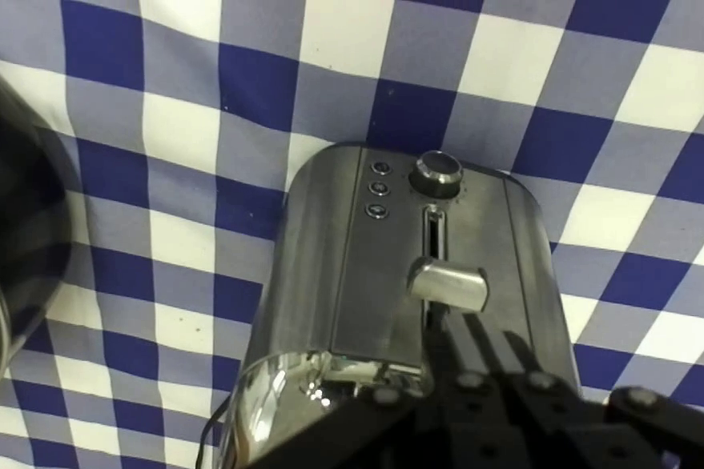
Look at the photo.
Query: What's the minimum gripper opening that fits around the knob near column 438, row 171? (in cm) Return JSON.
Result: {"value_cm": 2.6}
